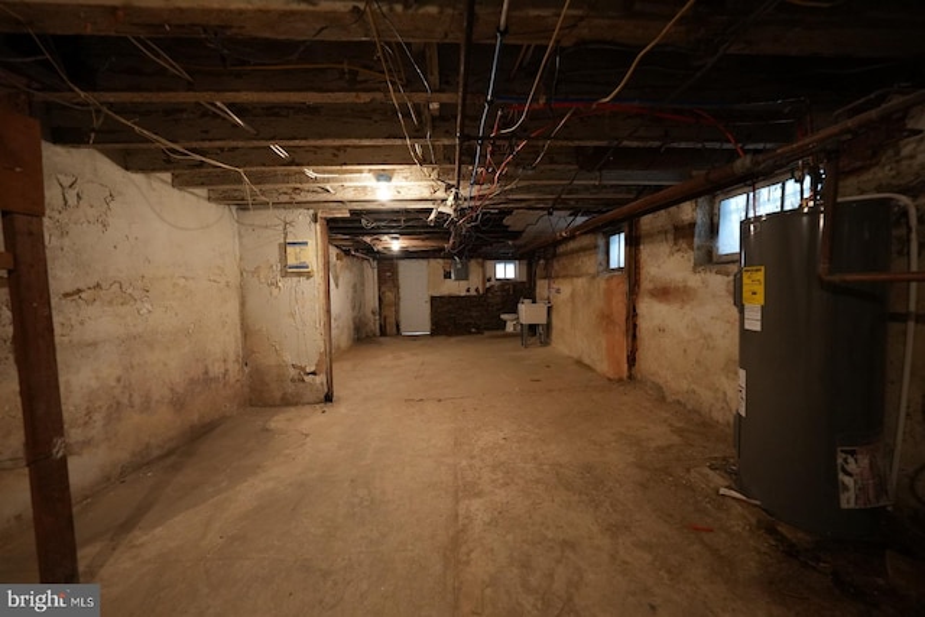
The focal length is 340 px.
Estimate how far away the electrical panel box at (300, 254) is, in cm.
340.4
